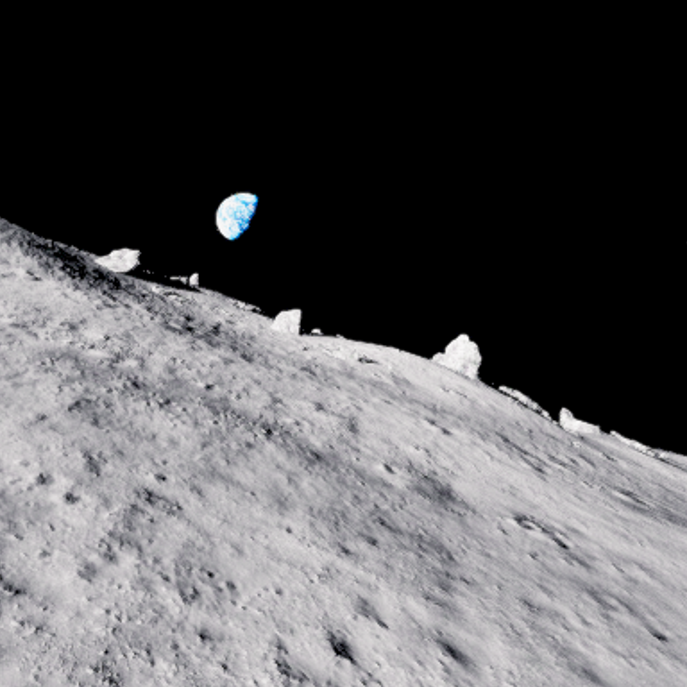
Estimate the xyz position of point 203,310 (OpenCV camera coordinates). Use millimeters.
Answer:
(-11400, -2452, 49527)

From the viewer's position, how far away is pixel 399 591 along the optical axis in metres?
10.6

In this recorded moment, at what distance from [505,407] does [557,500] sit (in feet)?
57.0

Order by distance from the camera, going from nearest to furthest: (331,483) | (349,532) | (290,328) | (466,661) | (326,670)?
(326,670) < (466,661) < (349,532) < (331,483) < (290,328)

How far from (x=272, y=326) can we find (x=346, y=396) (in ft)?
77.3

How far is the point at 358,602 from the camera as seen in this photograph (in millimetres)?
9920

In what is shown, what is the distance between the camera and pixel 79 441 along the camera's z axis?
14.4 metres

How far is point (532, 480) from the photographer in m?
22.0

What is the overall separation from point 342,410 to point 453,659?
1659 cm

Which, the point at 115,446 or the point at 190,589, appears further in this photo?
the point at 115,446

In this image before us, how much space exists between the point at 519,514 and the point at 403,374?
22.2 metres

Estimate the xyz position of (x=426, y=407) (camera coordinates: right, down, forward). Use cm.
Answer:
(483, 373, 3171)

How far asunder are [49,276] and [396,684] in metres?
36.9

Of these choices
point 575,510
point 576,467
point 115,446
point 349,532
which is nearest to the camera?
point 349,532

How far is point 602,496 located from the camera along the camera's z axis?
74.5ft

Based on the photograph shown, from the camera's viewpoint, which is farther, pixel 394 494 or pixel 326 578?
pixel 394 494

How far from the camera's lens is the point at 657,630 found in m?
11.3

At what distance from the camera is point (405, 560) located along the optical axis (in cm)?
1196

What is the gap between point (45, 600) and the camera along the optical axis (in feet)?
26.8

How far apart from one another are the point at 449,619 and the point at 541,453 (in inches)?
812

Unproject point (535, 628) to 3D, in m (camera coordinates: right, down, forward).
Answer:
(3.72, 5.51, 10.30)

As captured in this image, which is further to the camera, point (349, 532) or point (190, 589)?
point (349, 532)

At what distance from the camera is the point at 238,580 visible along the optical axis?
9.80 metres
